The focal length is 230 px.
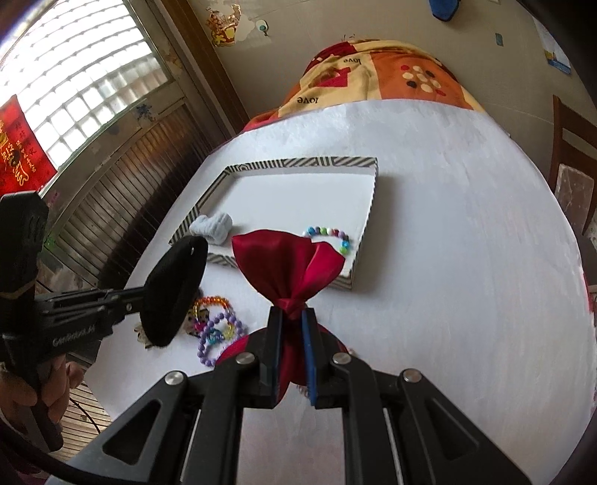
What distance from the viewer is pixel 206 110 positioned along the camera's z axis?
27.63 inches

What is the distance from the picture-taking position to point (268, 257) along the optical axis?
127 millimetres

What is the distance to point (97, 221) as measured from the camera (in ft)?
1.398

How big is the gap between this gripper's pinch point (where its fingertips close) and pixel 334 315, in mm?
134

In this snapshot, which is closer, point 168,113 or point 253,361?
point 253,361

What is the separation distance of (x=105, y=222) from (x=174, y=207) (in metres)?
0.201

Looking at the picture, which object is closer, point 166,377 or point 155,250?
point 166,377

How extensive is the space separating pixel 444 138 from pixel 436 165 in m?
0.078

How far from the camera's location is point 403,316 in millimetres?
220

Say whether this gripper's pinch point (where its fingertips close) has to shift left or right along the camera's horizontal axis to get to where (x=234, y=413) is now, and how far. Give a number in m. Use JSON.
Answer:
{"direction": "left", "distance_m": 0.016}

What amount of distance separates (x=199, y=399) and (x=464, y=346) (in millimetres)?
247

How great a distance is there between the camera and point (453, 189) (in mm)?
289

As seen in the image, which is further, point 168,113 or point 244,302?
point 168,113

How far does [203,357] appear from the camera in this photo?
0.262 m

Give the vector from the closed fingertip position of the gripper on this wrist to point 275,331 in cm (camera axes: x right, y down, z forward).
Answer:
(-0.6, -0.4, -3.5)

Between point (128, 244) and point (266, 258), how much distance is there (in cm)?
58.6

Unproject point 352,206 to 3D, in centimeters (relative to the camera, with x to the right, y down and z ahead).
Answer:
(9.8, -7.4, 33.4)

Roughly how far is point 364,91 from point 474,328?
1.695 ft

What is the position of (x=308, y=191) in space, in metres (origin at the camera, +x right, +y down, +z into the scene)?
(0.035, -0.111, 0.389)

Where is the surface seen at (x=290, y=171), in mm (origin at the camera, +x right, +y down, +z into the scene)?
(4, -164, 433)

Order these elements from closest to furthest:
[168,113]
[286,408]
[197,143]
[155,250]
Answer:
[286,408] < [155,250] < [168,113] < [197,143]

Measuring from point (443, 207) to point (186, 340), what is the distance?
1.394 ft

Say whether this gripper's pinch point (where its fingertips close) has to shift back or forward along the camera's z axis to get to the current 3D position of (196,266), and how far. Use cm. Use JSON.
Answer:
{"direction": "forward", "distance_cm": 6.1}

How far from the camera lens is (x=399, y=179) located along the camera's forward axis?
0.340m

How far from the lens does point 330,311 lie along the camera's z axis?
9.97 inches

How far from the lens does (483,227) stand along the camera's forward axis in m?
0.236

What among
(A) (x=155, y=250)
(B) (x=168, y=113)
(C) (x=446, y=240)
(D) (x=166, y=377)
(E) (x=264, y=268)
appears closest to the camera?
(D) (x=166, y=377)
